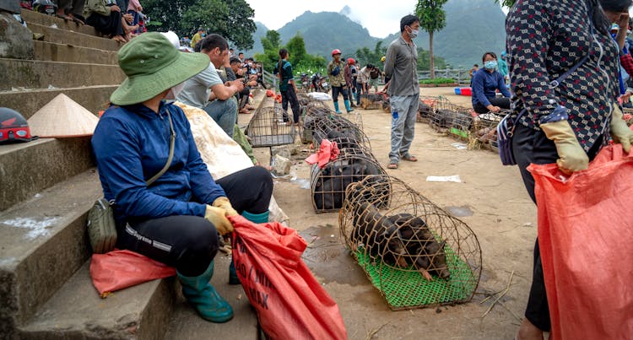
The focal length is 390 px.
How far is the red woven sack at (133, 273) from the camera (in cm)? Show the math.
Edges: (97, 292), (173, 268)
Real size ≈ 35.4 cm
Size in pixels = sqrt((173 - 97)^2 + (292 - 268)^2) = 80 px
Distance = focal length * real size / size in pixels = 390 * 35.4 / 80 = 172.6 cm
